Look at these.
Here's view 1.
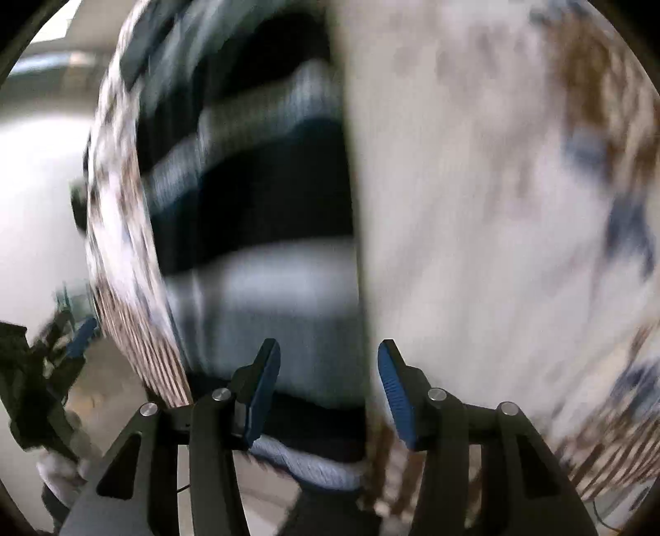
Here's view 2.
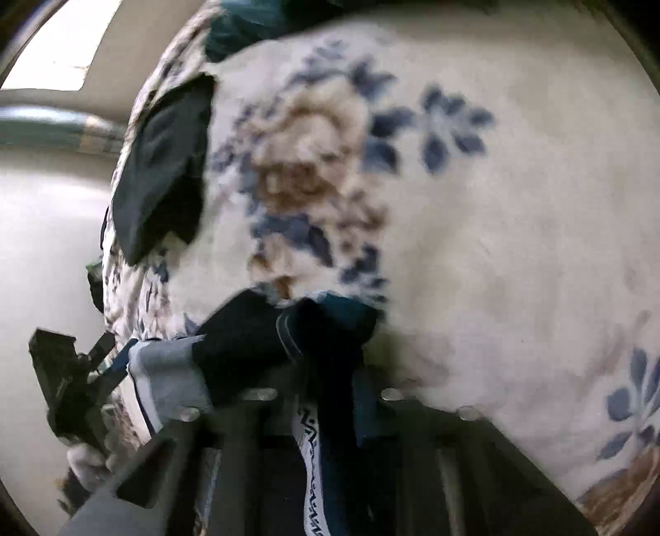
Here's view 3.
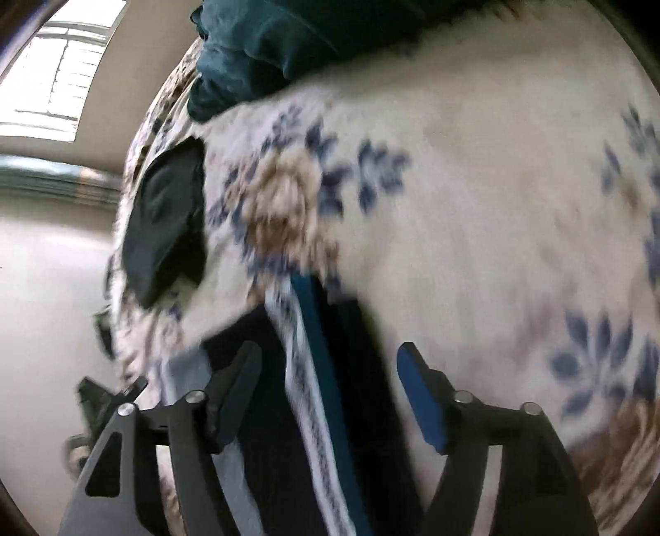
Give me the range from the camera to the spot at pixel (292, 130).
222 mm.
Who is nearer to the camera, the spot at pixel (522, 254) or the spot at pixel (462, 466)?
The spot at pixel (462, 466).
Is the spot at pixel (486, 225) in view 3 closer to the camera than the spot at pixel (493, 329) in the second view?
No.
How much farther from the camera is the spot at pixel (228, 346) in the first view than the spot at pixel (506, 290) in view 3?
105 mm.
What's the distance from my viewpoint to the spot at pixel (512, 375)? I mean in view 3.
113 mm.
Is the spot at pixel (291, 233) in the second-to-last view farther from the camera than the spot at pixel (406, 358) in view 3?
Yes.
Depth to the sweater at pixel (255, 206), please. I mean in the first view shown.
175 mm.
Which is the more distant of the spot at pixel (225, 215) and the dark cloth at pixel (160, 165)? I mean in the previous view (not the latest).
The dark cloth at pixel (160, 165).
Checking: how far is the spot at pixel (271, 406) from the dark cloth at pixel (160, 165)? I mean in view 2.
332 mm.
